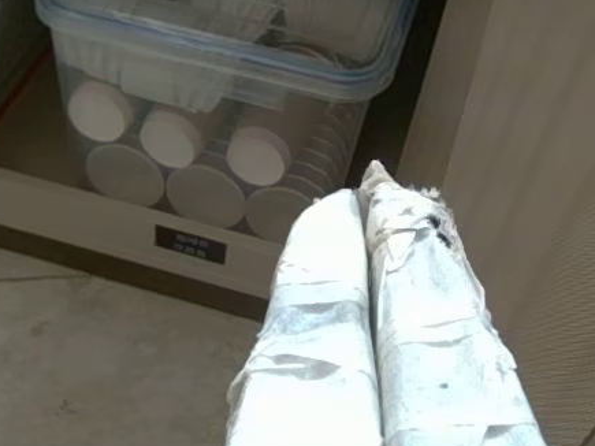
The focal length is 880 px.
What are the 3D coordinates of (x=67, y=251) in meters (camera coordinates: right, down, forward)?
(-0.244, 0.031, 0.923)

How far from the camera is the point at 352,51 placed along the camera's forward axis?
0.83 m

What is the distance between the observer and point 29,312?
88.0 centimetres

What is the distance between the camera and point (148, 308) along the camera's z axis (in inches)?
35.63

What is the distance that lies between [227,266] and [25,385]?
8.77 inches

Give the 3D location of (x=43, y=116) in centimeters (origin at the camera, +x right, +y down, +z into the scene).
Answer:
(-27.4, -11.2, 94.4)

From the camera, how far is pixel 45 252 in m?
0.93

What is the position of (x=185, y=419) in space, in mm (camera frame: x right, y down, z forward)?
(-107, 187, 821)

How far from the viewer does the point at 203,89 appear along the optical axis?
2.433 feet

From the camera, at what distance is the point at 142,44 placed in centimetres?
71.1

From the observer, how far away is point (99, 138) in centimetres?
82.7

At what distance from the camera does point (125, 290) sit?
916mm

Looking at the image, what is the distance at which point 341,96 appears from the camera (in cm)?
69.6
